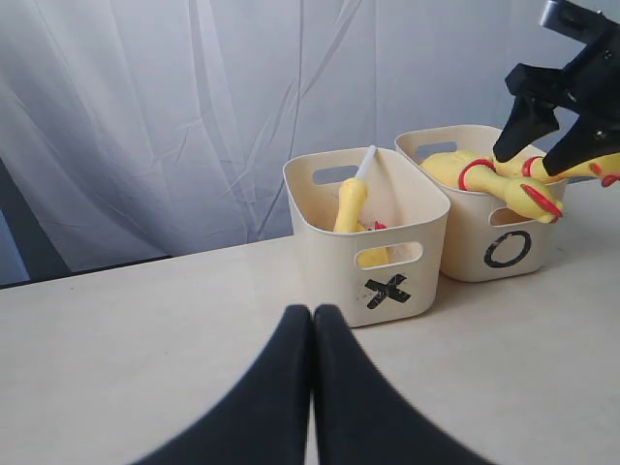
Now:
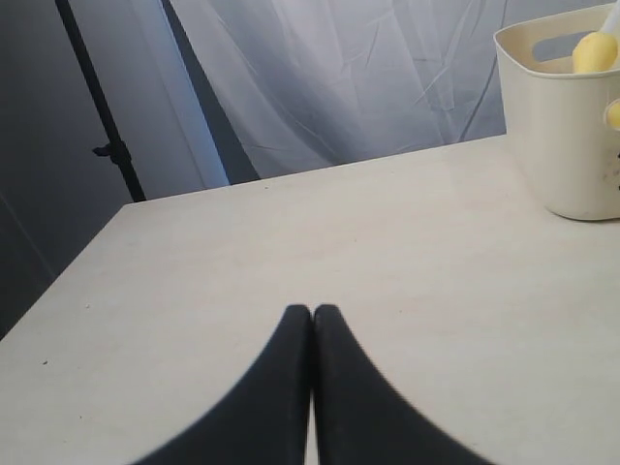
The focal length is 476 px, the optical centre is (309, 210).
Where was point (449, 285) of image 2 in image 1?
hidden
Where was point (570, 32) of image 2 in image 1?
[339, 165]
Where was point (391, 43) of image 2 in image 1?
[200, 145]
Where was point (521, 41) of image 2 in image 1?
[304, 170]
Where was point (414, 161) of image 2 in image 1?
[220, 260]
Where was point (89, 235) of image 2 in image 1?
out of view
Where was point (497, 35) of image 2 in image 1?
[285, 168]
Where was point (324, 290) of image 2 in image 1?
[134, 412]
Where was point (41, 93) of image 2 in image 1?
out of view
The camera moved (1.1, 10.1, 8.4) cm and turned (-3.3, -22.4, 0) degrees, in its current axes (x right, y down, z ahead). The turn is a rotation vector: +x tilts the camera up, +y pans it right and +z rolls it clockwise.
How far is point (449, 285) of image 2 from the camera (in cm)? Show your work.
Same point in image 1: hidden, so can't triangulate
Estimated depth ≈ 41.6 cm
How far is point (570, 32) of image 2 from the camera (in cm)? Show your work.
Same point in image 1: (339, 165)
Lens distortion: small
Corrected for the turn = (339, 165) rotated by (3.3, 22.4, 0) degrees = (542, 130)
Parallax in y = 130 − 32 = 98 px
Pixels from centre = 130 − 210 = -80 px
Depth = (focal length × move down − pixels from centre × move ahead) / parallax = (476 × 10.1 − (-80) × 8.4) / 98 = (4807.6 − (-672)) / 98 = 5479.6 / 98 = 55.9 cm
